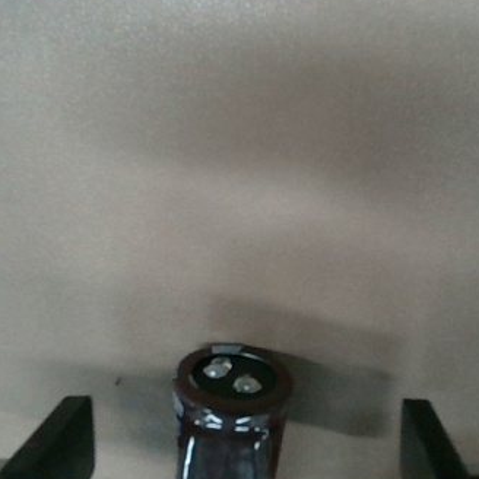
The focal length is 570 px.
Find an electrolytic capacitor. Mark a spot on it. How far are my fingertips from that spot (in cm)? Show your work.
Where the fingertips would meet: at (246, 433), depth ≈ 16.4 cm
Electrolytic capacitor: at (234, 389), depth ≈ 13.7 cm
Ahead = object depth − fingertip depth = 13.7 − 16.4 = -2.7 cm
Right of the fingertips ≈ -0.1 cm
Down from the fingertips ≈ -2.1 cm
Straight-line distance = √(ahead² + right² + down²) = √((-2.7)² + (-0.1)² + (-2.1)²) = 3.4 cm
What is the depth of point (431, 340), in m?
0.15
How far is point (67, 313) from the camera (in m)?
0.16
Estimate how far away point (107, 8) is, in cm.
13.2
